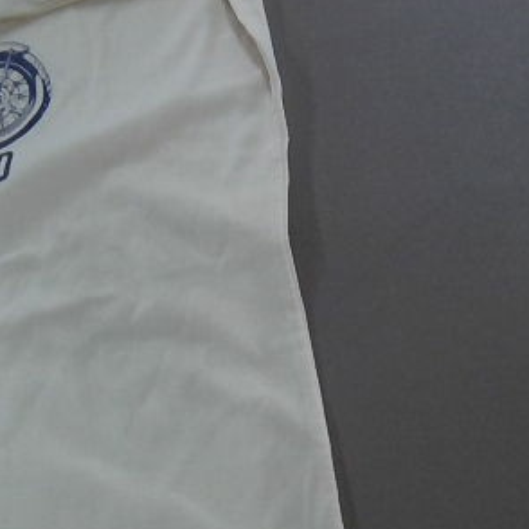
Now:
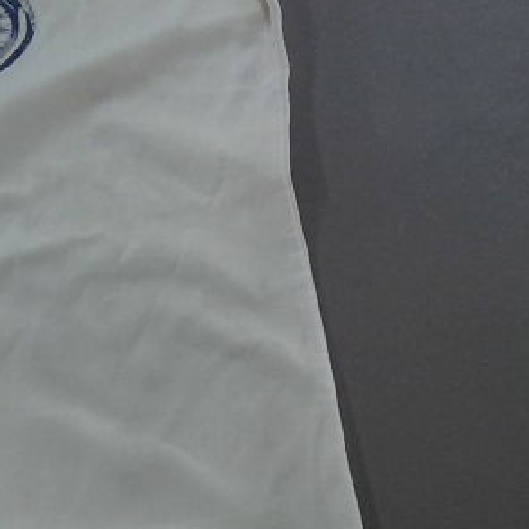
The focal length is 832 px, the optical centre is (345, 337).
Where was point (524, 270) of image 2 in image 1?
[506, 332]
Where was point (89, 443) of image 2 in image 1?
[103, 492]
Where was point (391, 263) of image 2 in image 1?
[382, 323]
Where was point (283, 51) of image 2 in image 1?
[283, 118]
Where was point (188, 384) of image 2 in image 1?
[194, 437]
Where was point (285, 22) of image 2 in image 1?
[284, 91]
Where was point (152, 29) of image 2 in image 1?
[160, 96]
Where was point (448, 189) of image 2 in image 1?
[436, 253]
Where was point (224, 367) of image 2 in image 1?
[227, 422]
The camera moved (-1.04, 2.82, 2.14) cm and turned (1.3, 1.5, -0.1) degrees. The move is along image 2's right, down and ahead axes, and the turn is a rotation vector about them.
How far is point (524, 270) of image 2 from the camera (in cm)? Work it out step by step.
Match in image 1: (506, 332)
Lens distortion: small
With the camera's turn undone = (506, 332) rotated by (-1.3, -1.5, 0.1) degrees = (484, 351)
Disparity in y = 351 - 270 = 81 px
Pixels from centre = 351 - 337 = 14 px
Depth = (focal length * move down - pixels from centre * move ahead) / disparity = (832 * 2.82 - 14 * 2.14) / 81 = (2346.24 - 29.96) / 81 = 2316.28 / 81 = 28.6 cm
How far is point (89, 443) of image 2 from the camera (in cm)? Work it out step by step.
Match in image 1: (103, 492)
Lens distortion: small
With the camera's turn undone = (103, 492) rotated by (-1.3, -1.5, 0.1) degrees = (78, 513)
Disparity in y = 513 - 443 = 70 px
Pixels from centre = 513 - 337 = 176 px
Depth = (focal length * move down - pixels from centre * move ahead) / disparity = (832 * 2.82 - 176 * 2.14) / 70 = (2346.24 - 376.64) / 70 = 1969.6 / 70 = 28.1 cm
